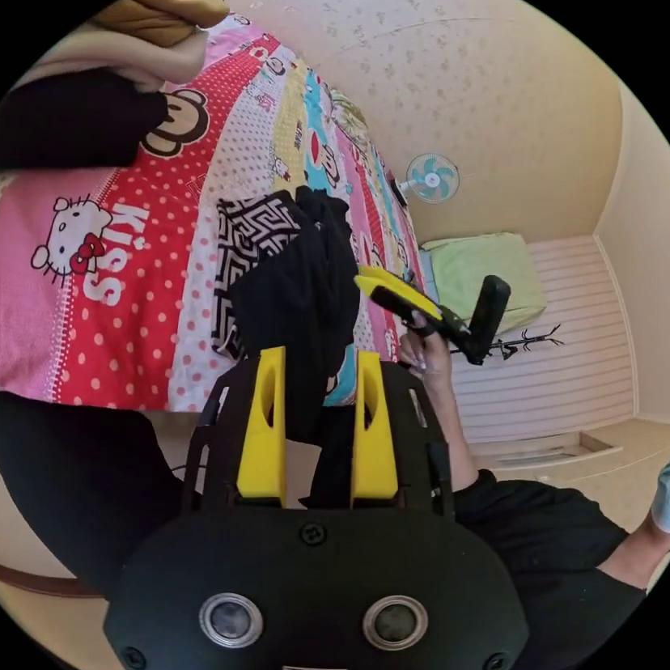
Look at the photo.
Give me the depth of the spot at pixel (270, 205).
A) 29.0 centimeters
B) 13.3 centimeters
A
Determine whether the spot at pixel (227, 316) is positioned at a distance of less than 40 centimeters from the camera.
A) No
B) Yes
B
How far back from the lens is the spot at pixel (356, 154)?
A) 54.0 centimeters
B) 87.9 centimeters
B
The spot at pixel (176, 291) — depth?
A) 17.1 centimeters
B) 11.0 centimeters
A
What's the camera's distance to the spot at pixel (441, 283)?
A) 358.4 centimeters
B) 591.1 centimeters
C) 974.7 centimeters
D) 217.3 centimeters
D
distance the spot at pixel (176, 291) and the spot at pixel (356, 154)
A) 109.5 centimeters
B) 68.6 centimeters
C) 174.8 centimeters
D) 42.9 centimeters
A
i need the depth for the spot at pixel (361, 175)
A) 23.6 centimeters
B) 82.2 centimeters
C) 44.0 centimeters
D) 153.6 centimeters
B
Estimate the camera's range to the spot at pixel (391, 467).
A) 3.0 centimeters
B) 6.5 centimeters
C) 1.4 centimeters
D) 14.0 centimeters
B
